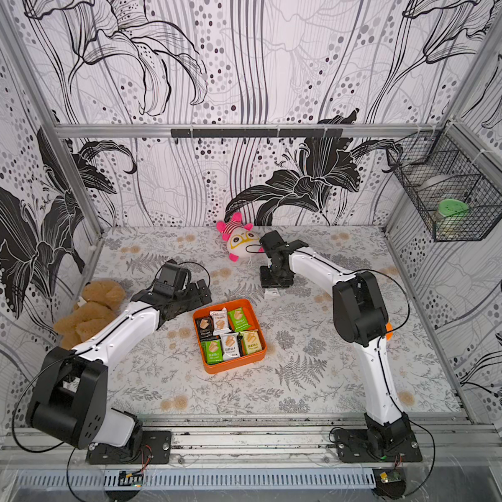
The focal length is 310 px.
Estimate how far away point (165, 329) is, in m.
0.962
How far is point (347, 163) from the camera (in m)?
1.059
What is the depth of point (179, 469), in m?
0.726
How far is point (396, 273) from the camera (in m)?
1.101
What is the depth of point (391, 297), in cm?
103.3
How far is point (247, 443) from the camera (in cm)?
76.2
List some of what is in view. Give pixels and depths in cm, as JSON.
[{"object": "black wire basket", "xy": [459, 193], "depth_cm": 82.6}, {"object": "white slotted cable duct", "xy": [24, 479], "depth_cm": 72.3}, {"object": "aluminium corner frame post", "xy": [65, 159], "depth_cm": 99.5}, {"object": "green lidded cup", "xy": [450, 215], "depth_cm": 73.2}, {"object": "tan teddy bear plush", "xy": [101, 298], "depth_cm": 93.0}]
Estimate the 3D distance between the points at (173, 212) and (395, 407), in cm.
94.0
